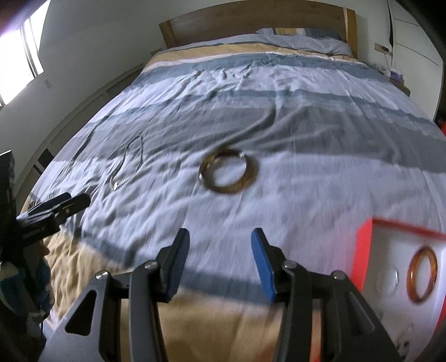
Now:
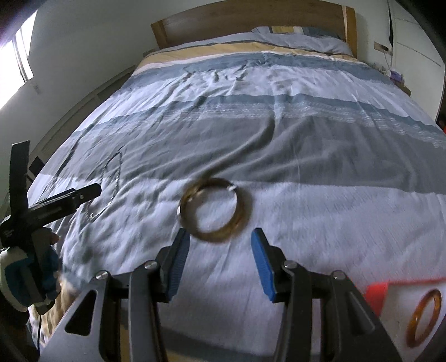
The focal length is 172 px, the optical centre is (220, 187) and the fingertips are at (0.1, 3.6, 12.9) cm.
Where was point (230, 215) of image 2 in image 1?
[241, 174]
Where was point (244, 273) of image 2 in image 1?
[254, 215]
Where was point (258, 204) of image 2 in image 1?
[263, 166]
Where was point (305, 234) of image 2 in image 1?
[301, 187]
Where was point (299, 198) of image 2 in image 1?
[295, 163]
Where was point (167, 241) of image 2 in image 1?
[189, 196]
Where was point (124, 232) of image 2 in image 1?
[149, 193]
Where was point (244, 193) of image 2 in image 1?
[252, 160]
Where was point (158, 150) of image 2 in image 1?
[178, 131]
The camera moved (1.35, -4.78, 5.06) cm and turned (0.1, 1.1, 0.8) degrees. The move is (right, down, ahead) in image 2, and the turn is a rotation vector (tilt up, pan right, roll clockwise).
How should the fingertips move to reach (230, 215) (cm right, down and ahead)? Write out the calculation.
In image 1: (241, 174)
Lens distortion: small
With the camera's turn undone = (241, 174) rotated by (-0.1, -1.1, -0.8) degrees = (237, 174)
Disparity in y = 174 - 215 = -41 px
Pixels from centre = 174 - 187 = -13 px
Depth = (focal length · move down - pixels from centre · move ahead) / disparity = (172 · (-4.78) - (-13) · 5.06) / (-41) = (-822.16 - (-65.78)) / (-41) = -756.38 / (-41) = 18.4 cm
Right of the camera = (x - centre x) · depth / focal length = (230 - 220) · 18.4 / 172 = 1.1 cm
Down from the camera = (y - centre y) · depth / focal length = (215 - 187) · 18.4 / 172 = 3.0 cm
Offset = (right, down, depth) - fingertips = (1.1, 3.0, 18.4) - (0.1, 3.6, 12.9) = (1.0, -0.6, 5.5) cm
Would closing now pinch that exact spot? no
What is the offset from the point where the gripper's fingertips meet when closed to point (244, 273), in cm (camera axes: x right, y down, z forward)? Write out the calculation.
In image 1: (254, 215)
Lens distortion: too large to triangulate
Depth by eye ≈ 14.3 cm
Right of the camera ≈ 2.2 cm
Down from the camera ≈ 7.9 cm
Offset = (right, down, depth) - fingertips = (2.2, 7.9, 14.3) - (0.1, 3.6, 12.9) = (2.1, 4.3, 1.4) cm
Would closing now pinch that exact spot? no
